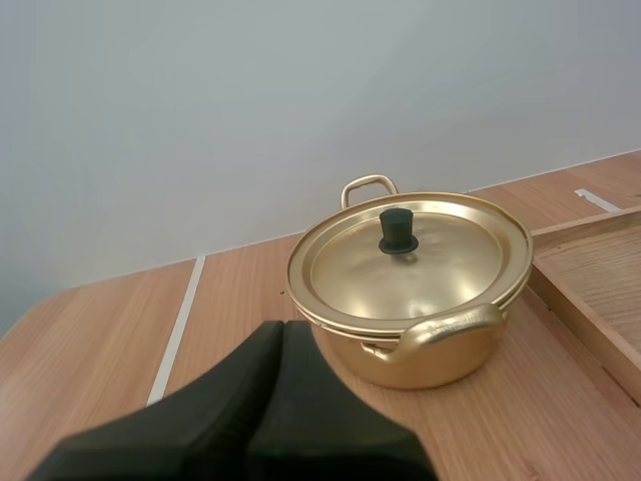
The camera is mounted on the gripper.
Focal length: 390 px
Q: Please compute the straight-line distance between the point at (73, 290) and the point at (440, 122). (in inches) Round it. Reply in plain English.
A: The point at (73, 290) and the point at (440, 122) sit about 20 in from each other.
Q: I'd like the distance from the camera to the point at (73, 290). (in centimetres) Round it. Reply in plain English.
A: The z-distance from the camera to the point at (73, 290) is 50 cm.
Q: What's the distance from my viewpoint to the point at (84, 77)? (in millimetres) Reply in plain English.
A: The distance between the lens and the point at (84, 77) is 376 mm.
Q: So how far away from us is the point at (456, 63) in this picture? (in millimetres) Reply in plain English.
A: Along the camera's viewing axis, the point at (456, 63) is 407 mm out.
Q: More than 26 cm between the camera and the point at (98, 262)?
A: yes
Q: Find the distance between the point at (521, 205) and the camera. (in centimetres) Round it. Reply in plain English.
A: From where the picture was taken, the point at (521, 205) is about 43 cm away.
